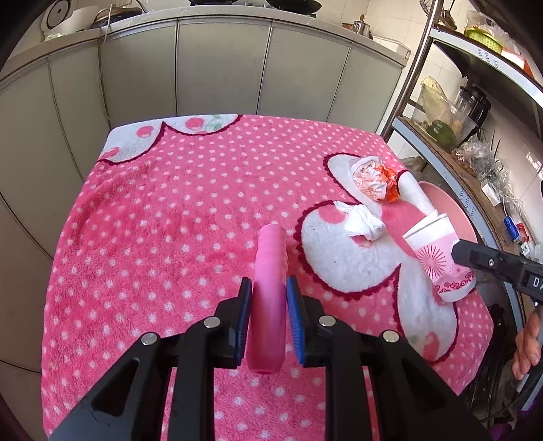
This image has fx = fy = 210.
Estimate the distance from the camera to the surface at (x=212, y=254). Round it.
About 7 inches.
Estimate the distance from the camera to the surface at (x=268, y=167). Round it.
About 10 inches.
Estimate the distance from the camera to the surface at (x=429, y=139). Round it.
About 18 inches.
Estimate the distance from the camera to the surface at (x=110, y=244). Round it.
About 6 inches.
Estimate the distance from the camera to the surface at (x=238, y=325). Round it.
About 3 inches.
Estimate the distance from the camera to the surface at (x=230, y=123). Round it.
About 11 inches.
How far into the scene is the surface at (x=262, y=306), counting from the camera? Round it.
About 4 inches.
